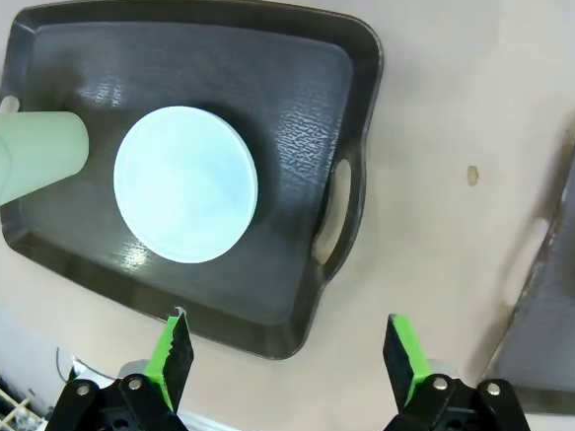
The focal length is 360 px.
- State how much farther from the camera point (97, 299) is than the bowl seen at (184, 182).
- about 0.127m
- State how much farther from the camera point (38, 78) is than point (525, 263).
- about 0.043m
- Kindly provide the distance between the bowl seen at (184, 182) and point (525, 263).
- about 0.287m
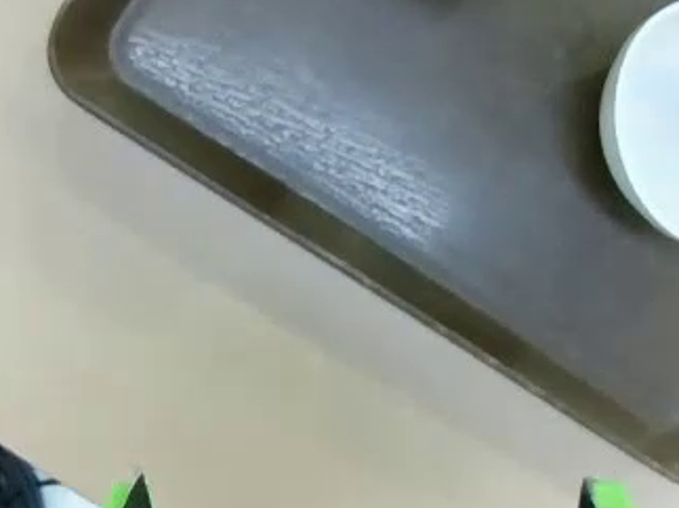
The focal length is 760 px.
- Kindly provide the distance between point (154, 11) and point (148, 135).
- about 0.063m
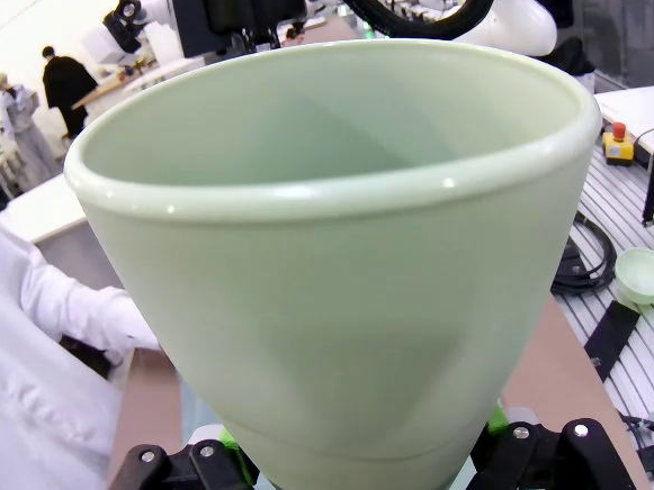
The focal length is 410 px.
- Kindly provide the distance between point (55, 150) and the pale green cup seen at (343, 263).
- about 5.341m
